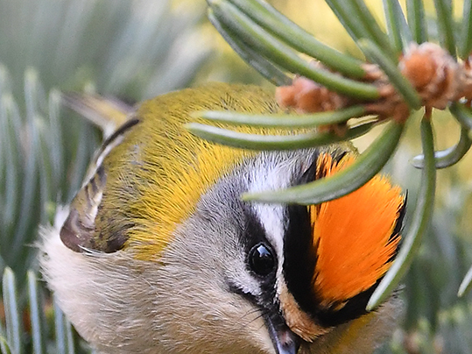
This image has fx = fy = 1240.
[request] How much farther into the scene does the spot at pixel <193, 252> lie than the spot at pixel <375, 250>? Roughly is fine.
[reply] 3 cm
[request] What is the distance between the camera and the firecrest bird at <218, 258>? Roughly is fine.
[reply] 18 cm
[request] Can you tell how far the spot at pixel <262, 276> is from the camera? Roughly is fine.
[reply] 17 cm
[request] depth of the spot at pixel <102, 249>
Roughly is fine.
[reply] 19 cm
